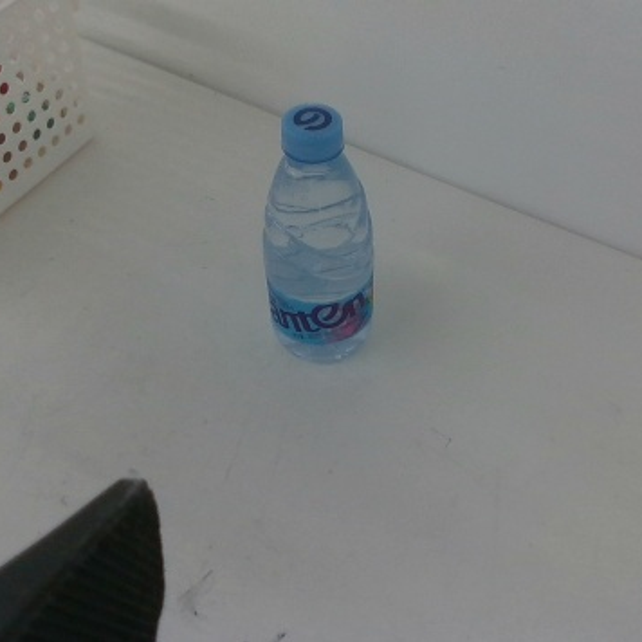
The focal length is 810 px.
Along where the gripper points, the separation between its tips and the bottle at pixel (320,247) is 332 millimetres.
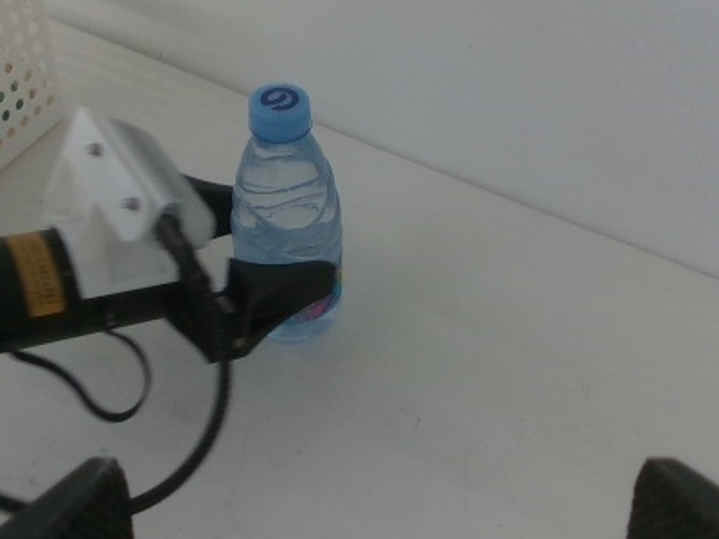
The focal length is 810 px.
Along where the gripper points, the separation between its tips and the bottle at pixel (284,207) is 325 millimetres.
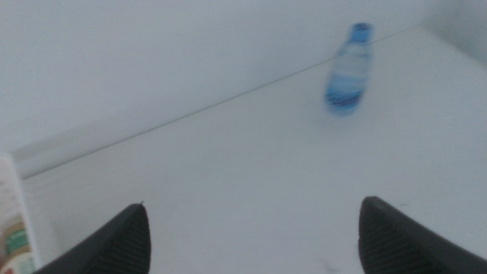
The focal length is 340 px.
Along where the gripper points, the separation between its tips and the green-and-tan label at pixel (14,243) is 261 millimetres.
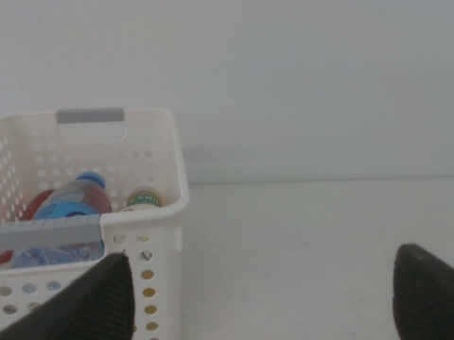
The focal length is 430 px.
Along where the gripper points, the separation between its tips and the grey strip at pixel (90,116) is 382 millimetres.
